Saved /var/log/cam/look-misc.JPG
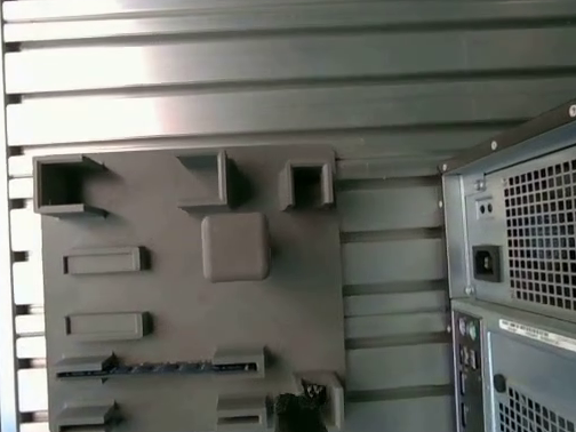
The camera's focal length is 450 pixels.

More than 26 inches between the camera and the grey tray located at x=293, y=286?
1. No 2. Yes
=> 1
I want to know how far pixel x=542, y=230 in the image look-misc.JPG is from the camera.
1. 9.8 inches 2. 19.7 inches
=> 1
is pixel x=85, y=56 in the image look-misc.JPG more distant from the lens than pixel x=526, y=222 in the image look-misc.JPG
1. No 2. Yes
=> 2
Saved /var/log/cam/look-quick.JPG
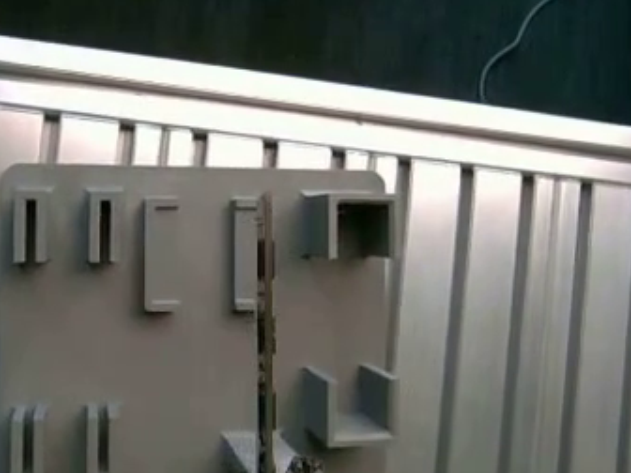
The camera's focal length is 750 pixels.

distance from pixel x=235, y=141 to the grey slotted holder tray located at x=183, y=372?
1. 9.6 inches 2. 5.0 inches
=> 2
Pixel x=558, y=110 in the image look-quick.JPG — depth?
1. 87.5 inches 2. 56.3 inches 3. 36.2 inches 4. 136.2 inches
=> 2
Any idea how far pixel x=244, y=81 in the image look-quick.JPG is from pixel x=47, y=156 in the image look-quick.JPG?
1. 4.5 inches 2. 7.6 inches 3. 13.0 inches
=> 1
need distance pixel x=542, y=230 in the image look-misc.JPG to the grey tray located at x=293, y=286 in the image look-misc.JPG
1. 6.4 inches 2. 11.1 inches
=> 1
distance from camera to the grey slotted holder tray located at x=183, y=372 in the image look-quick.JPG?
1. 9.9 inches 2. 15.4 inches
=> 2
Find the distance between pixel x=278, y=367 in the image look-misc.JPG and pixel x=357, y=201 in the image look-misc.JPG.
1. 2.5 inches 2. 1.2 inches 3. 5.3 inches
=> 3
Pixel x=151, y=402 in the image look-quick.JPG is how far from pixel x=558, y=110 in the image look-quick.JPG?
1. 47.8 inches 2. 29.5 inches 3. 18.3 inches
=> 1
